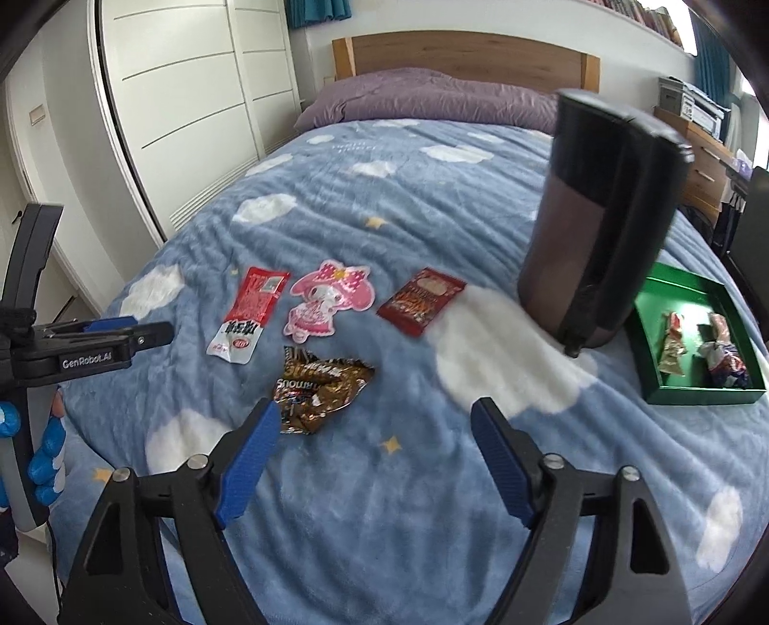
Width across the brown foil snack bag @ (313, 387), please.
a. 14 centimeters b. 7 centimeters c. 31 centimeters d. 68 centimeters
b. 7 centimeters
From the camera, how far is the brown foil snack bag @ (313, 387)?
a. 7 centimeters b. 46 centimeters c. 24 centimeters d. 13 centimeters
c. 24 centimeters
